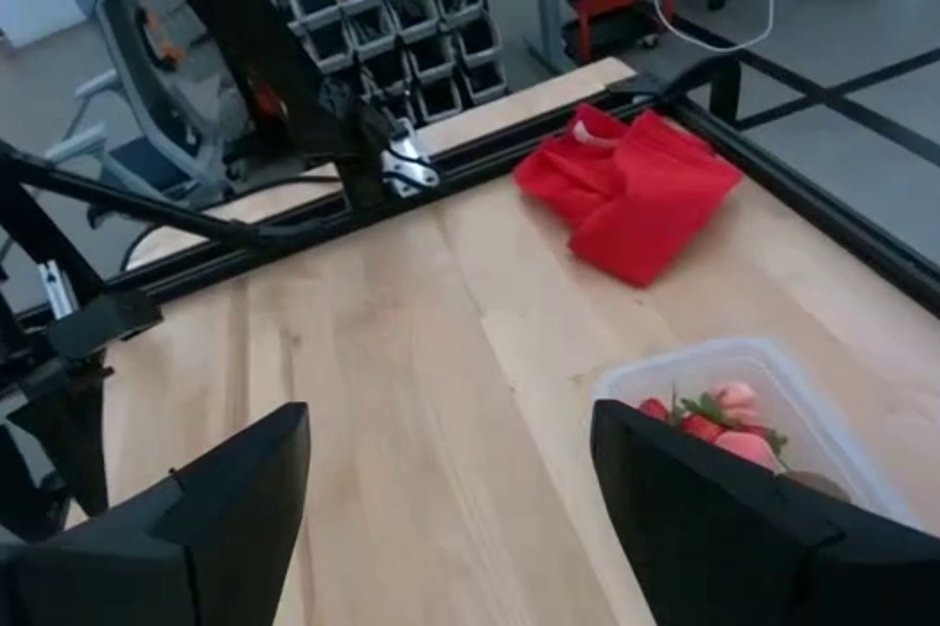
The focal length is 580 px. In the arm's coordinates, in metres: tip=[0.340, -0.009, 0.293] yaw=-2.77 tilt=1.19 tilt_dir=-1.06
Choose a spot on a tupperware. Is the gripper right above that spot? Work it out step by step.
Tupperware: at (750, 422)
Spot straight below the gripper: below the image
Error right in the image ≈ 0.145 m
Error up in the image ≈ 0.163 m
Image right, in the arm's axes = (cos(yaw), sin(yaw)) = (cos(-2.77), sin(-2.77)) = (-0.932, -0.363)
Image up, in the arm's axes = (-sin(yaw), cos(yaw)) = (0.363, -0.932)
Move = error right × image right + error up × image up = 0.145 × (-0.932, -0.363) + 0.163 × (0.363, -0.932) = (-0.076, -0.205) m
Target = tip + move = (0.340, -0.009) + (-0.076, -0.205) = (0.264, -0.214) m
Length of the move = √((-0.076)² + (-0.205)²) = 0.219 m
Lined up (within 0.02 m)? 0.219 ≥ 0.02, so no
